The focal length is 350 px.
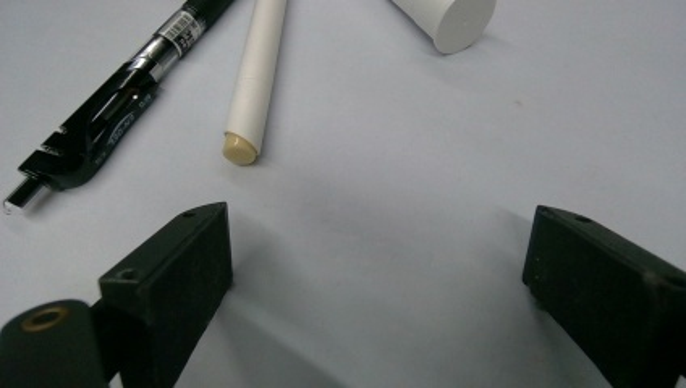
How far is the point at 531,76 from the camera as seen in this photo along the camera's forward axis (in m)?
0.138

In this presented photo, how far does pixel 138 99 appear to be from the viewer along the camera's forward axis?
125 mm

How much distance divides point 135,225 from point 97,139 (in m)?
0.033

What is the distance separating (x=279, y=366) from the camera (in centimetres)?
8.9

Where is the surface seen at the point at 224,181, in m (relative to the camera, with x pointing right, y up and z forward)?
(-0.039, 0.004, 0.115)

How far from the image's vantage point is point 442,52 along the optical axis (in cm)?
14.0

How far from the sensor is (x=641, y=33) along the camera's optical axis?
0.151 metres

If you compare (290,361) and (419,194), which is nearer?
(290,361)

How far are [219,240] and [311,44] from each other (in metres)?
0.101

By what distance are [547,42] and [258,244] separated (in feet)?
0.473

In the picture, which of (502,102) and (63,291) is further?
(502,102)

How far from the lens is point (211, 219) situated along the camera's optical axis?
0.248 ft

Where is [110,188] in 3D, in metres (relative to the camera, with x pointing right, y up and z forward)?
(-0.075, 0.002, 0.114)

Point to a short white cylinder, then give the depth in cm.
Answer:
(445, 16), 12.6 cm

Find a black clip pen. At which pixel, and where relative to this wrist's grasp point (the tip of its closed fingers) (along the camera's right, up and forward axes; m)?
(114, 104), offset (-0.087, 0.037, 0.007)

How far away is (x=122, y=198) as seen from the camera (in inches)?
4.41

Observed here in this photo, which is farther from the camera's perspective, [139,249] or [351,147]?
[351,147]

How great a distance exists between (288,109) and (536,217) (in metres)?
0.089

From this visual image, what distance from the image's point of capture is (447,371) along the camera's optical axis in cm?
8.9
